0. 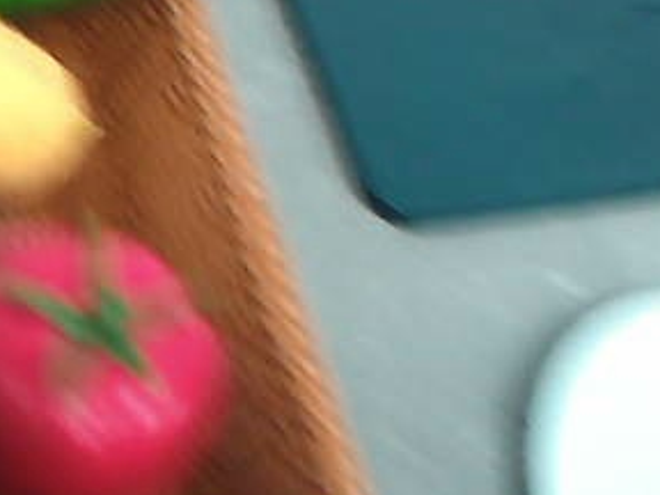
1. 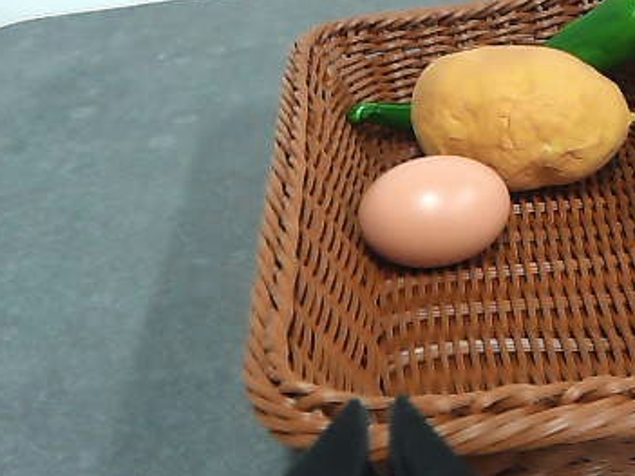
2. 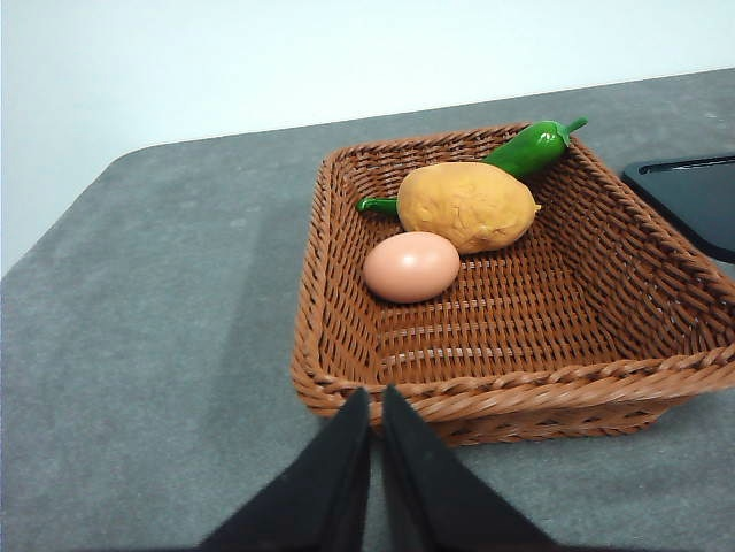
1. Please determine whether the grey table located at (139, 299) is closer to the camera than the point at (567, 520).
nope
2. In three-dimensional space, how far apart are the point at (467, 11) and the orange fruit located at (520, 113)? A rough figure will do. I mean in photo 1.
about 12 cm
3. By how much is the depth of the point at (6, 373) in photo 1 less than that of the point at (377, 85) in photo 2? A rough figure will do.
36 cm
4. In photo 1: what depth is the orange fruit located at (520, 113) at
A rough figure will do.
about 33 cm
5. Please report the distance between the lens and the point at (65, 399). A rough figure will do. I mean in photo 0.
about 26 cm
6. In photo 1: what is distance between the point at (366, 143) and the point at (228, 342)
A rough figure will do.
about 14 cm
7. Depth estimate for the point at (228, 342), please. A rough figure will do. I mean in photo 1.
about 32 cm
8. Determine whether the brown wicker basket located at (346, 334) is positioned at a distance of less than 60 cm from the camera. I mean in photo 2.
yep
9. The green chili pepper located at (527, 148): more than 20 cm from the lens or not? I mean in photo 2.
yep
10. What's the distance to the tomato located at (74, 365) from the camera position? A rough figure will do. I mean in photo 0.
about 27 cm
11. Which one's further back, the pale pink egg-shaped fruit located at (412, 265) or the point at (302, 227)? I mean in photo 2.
the point at (302, 227)
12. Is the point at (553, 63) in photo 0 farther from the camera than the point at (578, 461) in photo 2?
yep
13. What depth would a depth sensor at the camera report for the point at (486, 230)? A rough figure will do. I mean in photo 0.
about 44 cm
